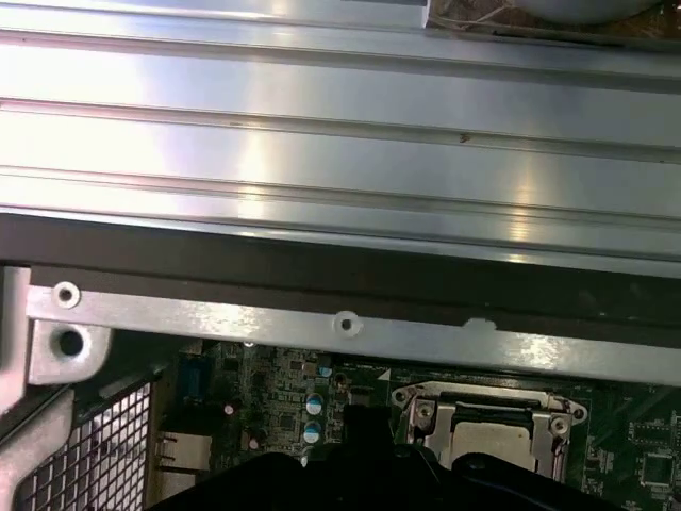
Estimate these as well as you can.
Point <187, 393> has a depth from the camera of 21.7 cm.
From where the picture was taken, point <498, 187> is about 24.5 cm away.
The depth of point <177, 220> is 25.1 cm.
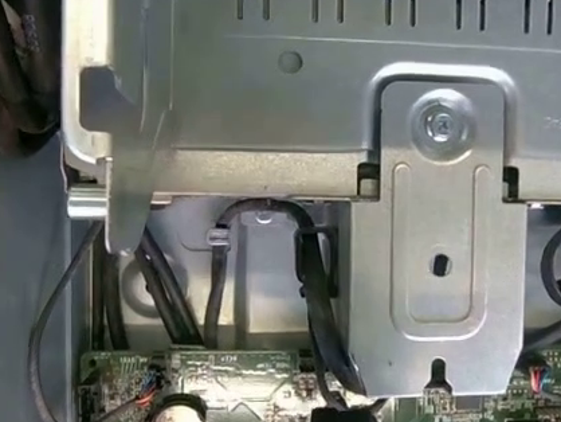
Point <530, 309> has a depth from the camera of 23.8 cm.
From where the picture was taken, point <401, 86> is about 13.8 cm away.
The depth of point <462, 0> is 13.8 cm.
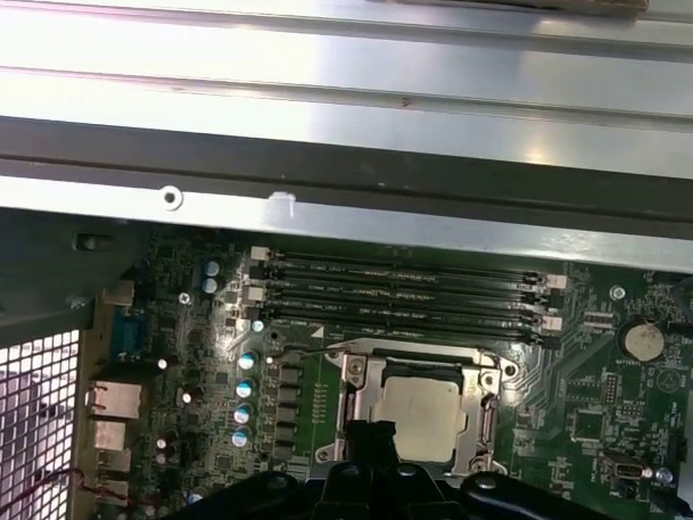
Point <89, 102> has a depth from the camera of 26.5 cm.
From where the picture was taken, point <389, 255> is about 23.8 cm away.
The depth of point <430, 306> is 23.8 cm.
